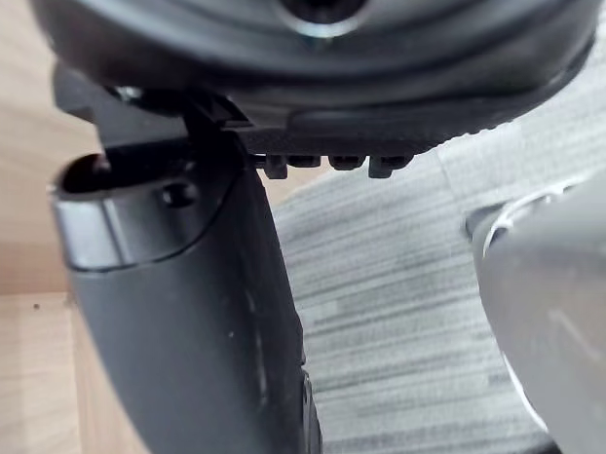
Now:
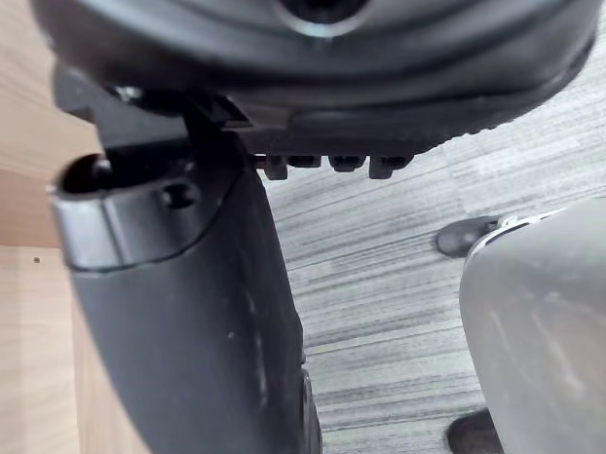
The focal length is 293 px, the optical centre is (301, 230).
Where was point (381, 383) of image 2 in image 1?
[395, 431]
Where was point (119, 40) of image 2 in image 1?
on the gripper
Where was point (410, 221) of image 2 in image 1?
[418, 259]
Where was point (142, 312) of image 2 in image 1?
moved
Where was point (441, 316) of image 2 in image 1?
[457, 360]
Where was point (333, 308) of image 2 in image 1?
[341, 350]
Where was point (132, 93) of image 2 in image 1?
on the gripper
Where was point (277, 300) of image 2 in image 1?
on the gripper
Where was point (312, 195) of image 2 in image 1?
[316, 230]
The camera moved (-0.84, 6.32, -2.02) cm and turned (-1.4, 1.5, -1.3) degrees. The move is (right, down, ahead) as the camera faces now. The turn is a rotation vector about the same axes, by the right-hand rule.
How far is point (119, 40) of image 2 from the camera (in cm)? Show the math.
In image 1: it moves with the camera, so can't triangulate
Depth by eye ≈ 4.4 cm
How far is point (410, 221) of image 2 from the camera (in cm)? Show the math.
In image 1: (418, 259)
Lens distortion: small
With the camera's turn undone = (418, 259) rotated by (1.4, -1.5, 1.3) degrees = (408, 254)
Shift in y = 254 - 221 = 33 px
Pixels from centre = 254 - 230 = 24 px
Depth = (focal length × move down - pixels from centre × move ahead) / shift = (293 × 6.32 - 24 × (-2.02)) / 33 = (1851.76 - (-48.48)) / 33 = 1900.24 / 33 = 57.6 cm
